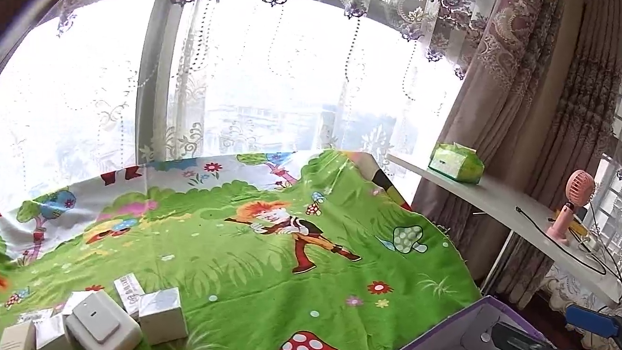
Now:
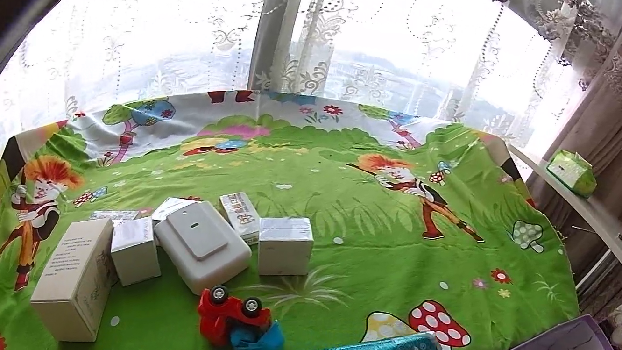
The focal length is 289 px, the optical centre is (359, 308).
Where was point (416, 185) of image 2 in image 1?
[291, 222]
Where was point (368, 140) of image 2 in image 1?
[247, 189]
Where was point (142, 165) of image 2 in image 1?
[53, 260]
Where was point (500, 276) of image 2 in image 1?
[378, 287]
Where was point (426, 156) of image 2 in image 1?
[302, 190]
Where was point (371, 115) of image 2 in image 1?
[249, 162]
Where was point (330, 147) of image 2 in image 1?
[210, 206]
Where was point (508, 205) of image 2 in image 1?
[384, 215]
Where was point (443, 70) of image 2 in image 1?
[312, 100]
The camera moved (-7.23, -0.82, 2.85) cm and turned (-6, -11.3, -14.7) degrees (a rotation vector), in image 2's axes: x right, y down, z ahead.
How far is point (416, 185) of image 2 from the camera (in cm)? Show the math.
In image 1: (291, 222)
Lens distortion: too large to triangulate
Depth by eye ≈ 43.4 cm
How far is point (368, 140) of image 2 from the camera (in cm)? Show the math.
In image 1: (247, 189)
Lens distortion: too large to triangulate
Depth by eye ≈ 52.1 cm
